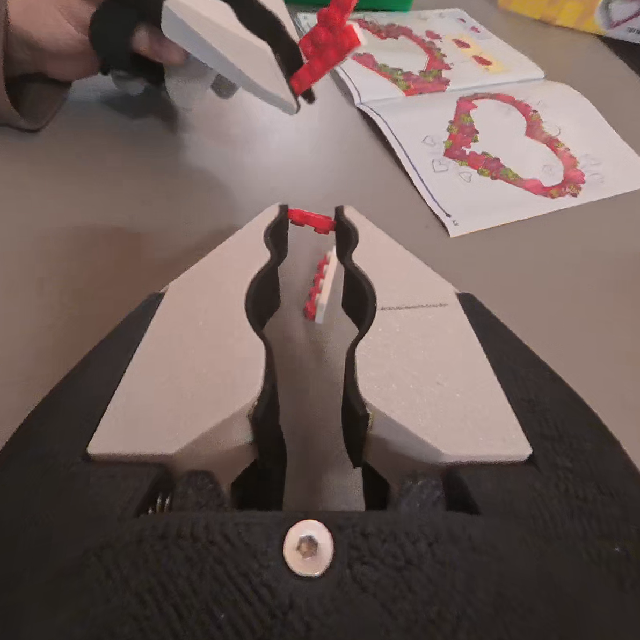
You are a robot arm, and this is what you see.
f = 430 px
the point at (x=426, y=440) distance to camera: 7 cm
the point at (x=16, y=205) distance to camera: 21 cm
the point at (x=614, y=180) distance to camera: 27 cm
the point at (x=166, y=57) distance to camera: 18 cm
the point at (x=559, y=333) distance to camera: 21 cm
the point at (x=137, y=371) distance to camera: 8 cm
